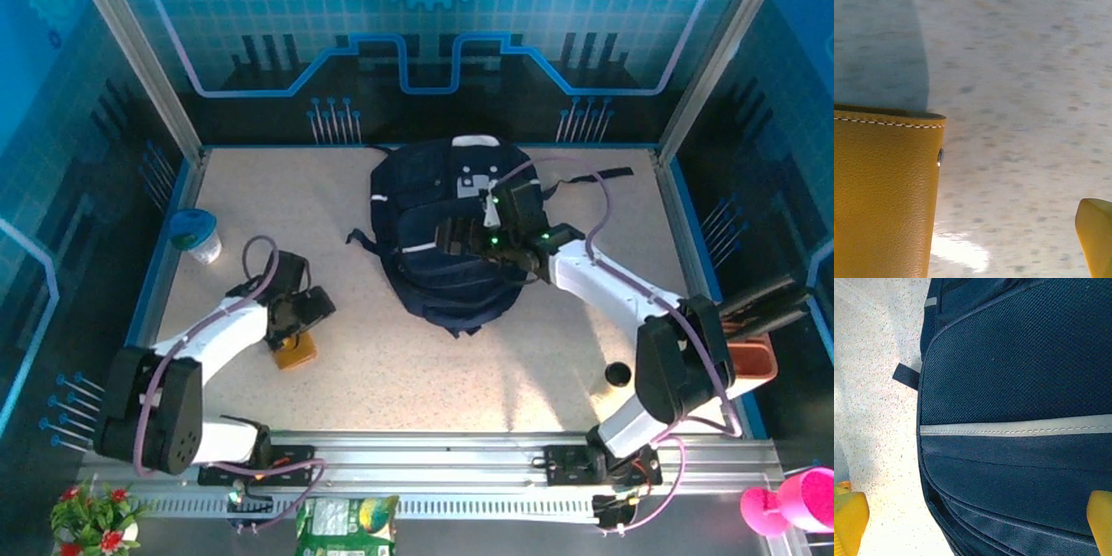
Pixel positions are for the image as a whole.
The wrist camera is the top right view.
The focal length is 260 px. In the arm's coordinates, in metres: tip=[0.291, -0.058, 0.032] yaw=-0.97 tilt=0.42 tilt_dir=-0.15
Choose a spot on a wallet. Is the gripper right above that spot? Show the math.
Wallet: at (863, 177)
Where the gripper would land: (939, 186)
Gap right in the image ≈ -0.031 m
Gap up in the image ≈ 0.014 m
Image right, in the arm's axes = (cos(yaw), sin(yaw)) = (cos(-0.97), sin(-0.97)) = (0.565, -0.825)
Image up, in the arm's axes = (-sin(yaw), cos(yaw)) = (0.825, 0.565)
Move = gap right × image right + gap up × image up = -0.031 × (0.565, -0.825) + 0.014 × (0.825, 0.565) = (-0.006, 0.033) m
New position = tip + move = (0.291, -0.058) + (-0.006, 0.033) = (0.285, -0.025) m
Distance to move = √((-0.006)² + 0.033²) = 0.034 m
Lined up (within 0.02 m)? 0.034 ≥ 0.02, so no
